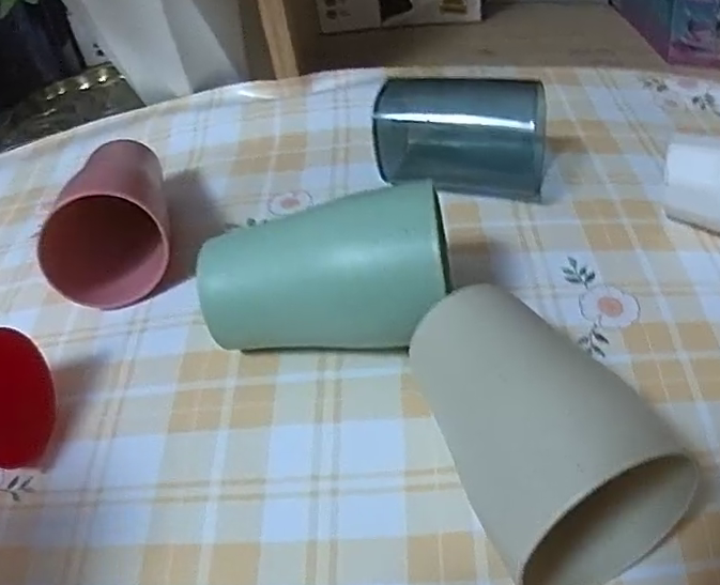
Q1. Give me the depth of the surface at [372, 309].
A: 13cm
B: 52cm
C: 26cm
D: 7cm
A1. C

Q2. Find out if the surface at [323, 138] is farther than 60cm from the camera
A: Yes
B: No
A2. B

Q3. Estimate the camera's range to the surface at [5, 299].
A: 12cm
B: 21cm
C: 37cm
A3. C

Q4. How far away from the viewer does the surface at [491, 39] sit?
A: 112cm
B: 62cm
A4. B

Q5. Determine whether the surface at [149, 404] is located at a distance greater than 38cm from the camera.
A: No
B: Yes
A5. A

